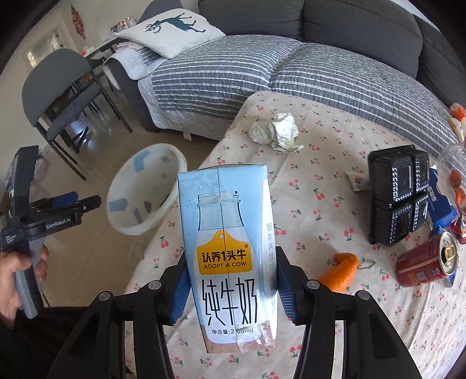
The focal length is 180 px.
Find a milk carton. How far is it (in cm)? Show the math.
Position in the image: (229, 236)
Edge pixels: (187, 263), (274, 254)
Apparent size = √((274 - 187)² + (263 - 254)²) = 87 px
True size ≈ 4.7 cm
Distance from the camera = focal length · true size / apparent size = 180 · 4.7 / 87 = 9.7 cm
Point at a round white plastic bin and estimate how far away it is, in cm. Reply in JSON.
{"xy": [143, 191], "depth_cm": 39.7}
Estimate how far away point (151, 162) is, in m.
0.365
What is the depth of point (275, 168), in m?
0.251
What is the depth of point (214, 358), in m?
0.145
